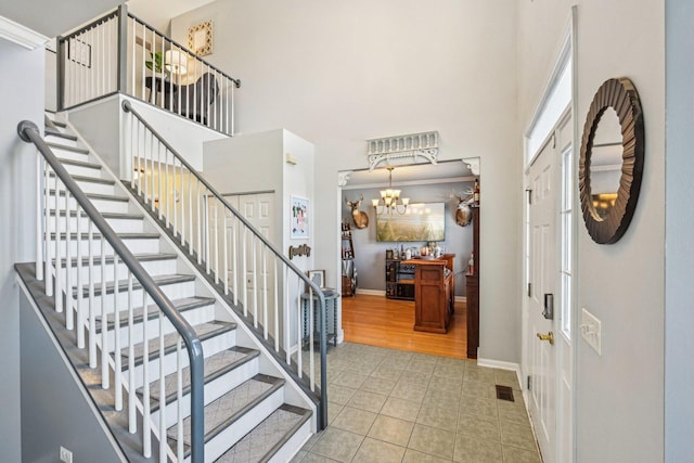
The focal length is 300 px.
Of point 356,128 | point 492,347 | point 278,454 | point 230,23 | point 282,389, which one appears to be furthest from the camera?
point 230,23

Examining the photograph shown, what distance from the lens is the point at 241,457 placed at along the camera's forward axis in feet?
5.97

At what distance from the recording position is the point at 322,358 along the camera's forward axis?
2.26 metres

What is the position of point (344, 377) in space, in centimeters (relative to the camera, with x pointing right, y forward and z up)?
(-3, 316, -154)

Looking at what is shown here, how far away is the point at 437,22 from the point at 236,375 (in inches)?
170

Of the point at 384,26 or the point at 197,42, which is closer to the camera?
the point at 384,26

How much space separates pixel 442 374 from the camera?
10.5 feet

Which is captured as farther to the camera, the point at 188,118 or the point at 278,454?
the point at 188,118

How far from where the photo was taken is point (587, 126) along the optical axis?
1.10m

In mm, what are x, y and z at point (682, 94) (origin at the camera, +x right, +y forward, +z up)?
(714, 641, 291)

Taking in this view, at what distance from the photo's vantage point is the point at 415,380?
3.09 meters

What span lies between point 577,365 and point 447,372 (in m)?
2.23

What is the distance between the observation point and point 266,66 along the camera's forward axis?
4711 millimetres

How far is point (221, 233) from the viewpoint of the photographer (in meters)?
4.08

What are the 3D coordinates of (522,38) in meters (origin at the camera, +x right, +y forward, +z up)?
(1.71, 2.94, 1.88)

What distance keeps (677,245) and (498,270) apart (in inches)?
116

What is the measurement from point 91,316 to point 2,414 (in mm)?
970

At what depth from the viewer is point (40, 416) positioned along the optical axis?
1626 mm

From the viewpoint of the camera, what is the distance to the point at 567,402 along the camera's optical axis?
1.48 m

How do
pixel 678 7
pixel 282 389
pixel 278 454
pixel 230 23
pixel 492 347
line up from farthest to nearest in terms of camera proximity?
pixel 230 23 > pixel 492 347 > pixel 282 389 > pixel 278 454 > pixel 678 7

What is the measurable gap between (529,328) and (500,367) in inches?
40.0

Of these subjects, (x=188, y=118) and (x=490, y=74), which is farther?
(x=188, y=118)

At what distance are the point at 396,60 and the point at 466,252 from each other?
14.0ft
